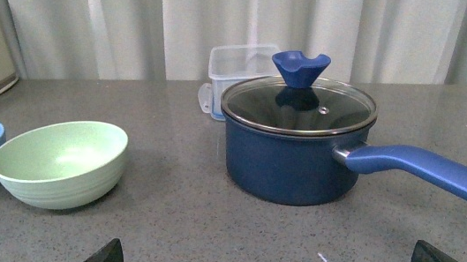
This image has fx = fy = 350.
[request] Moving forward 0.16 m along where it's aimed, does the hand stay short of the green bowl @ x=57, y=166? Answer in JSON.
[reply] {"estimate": true}
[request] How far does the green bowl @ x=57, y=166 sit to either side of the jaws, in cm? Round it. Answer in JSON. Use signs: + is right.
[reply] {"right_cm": -21}
